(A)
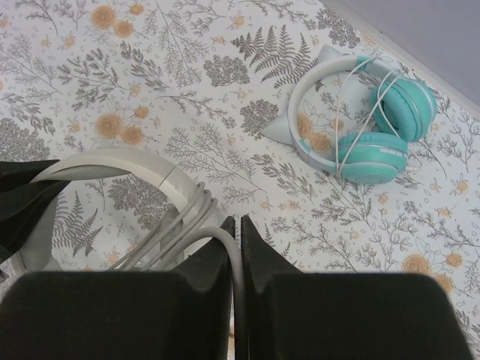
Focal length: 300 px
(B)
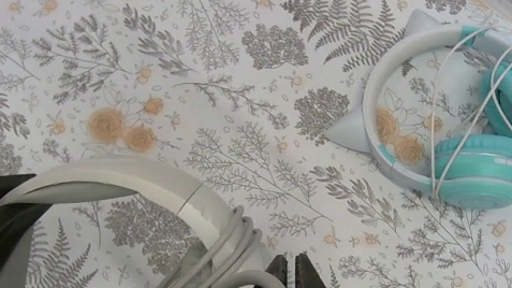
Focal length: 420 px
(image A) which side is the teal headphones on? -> Right.
